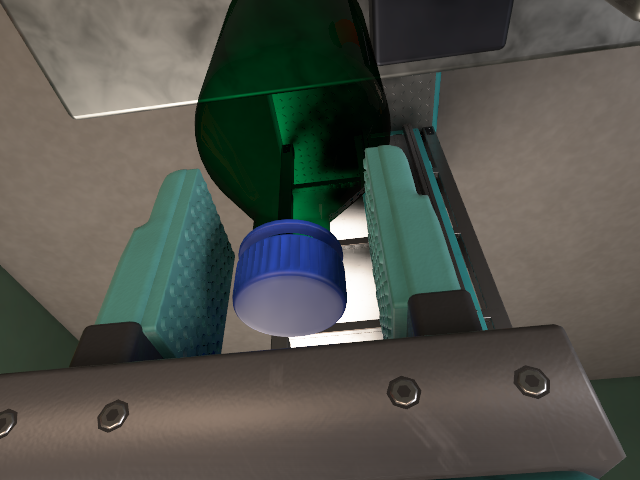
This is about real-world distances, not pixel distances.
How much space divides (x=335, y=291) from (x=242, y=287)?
0.02 m

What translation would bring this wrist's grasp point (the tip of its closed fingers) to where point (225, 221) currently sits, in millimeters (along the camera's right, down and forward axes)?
(-424, -75, 1830)

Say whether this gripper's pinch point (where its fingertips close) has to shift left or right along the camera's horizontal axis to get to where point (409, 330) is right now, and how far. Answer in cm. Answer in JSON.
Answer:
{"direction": "right", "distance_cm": 2.5}

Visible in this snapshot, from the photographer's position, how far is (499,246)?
7.029ft

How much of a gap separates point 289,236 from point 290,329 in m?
0.03

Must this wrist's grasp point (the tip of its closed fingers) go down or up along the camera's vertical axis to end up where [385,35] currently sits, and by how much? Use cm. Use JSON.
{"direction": "up", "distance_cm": 22.9}

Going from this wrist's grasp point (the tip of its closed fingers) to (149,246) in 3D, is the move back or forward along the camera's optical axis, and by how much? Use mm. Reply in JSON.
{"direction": "back", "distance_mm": 33}

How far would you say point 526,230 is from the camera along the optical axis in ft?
6.77

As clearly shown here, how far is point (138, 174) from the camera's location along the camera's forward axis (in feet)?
5.75

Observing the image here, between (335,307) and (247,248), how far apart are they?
0.085ft

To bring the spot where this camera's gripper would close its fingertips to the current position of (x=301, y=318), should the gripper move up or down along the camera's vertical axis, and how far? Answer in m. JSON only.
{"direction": "down", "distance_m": 0.029}

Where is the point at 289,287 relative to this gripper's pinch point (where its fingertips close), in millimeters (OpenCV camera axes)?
(1, 21, -33)

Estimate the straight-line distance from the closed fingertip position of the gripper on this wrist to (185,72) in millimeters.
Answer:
524

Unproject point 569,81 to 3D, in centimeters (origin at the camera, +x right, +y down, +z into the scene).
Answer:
(88.4, -56.2, 151.7)

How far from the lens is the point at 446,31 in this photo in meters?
0.50

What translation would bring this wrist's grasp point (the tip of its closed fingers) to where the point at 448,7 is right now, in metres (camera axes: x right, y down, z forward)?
(0.152, -0.251, 0.349)

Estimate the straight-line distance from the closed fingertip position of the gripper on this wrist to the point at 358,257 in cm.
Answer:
105.3

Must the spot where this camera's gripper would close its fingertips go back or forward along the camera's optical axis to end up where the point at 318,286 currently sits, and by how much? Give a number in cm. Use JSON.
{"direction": "back", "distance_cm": 3.3}

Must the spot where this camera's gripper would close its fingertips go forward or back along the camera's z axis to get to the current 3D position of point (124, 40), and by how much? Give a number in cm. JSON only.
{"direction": "forward", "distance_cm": 41.3}

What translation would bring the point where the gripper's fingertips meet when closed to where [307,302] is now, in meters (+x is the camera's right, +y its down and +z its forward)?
(0.005, 0.025, -0.029)
